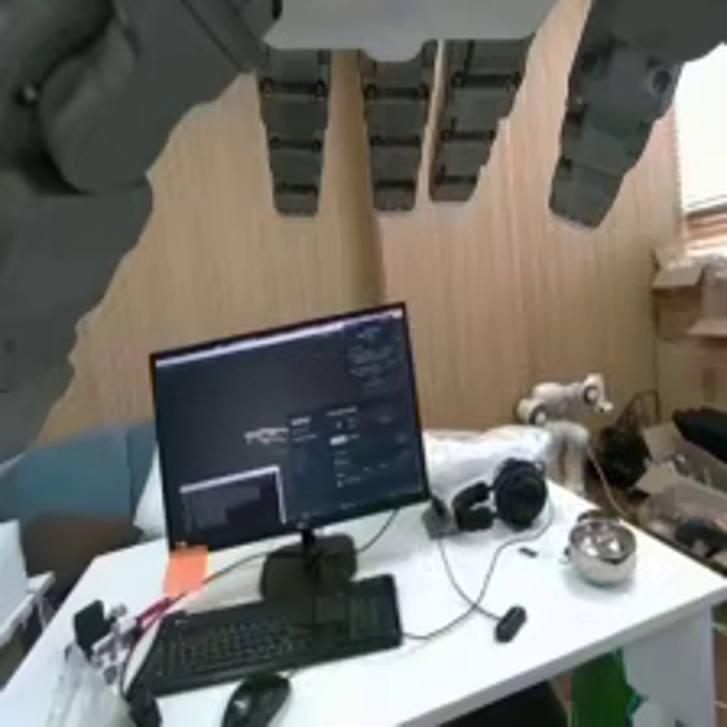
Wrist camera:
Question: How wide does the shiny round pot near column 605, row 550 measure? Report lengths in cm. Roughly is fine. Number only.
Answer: 11

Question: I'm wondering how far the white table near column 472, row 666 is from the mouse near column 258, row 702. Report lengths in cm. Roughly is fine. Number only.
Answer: 31

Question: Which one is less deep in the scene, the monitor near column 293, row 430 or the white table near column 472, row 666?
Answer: white table

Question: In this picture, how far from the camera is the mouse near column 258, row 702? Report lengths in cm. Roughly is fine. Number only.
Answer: 60

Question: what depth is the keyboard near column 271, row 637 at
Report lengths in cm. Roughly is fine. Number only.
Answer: 75

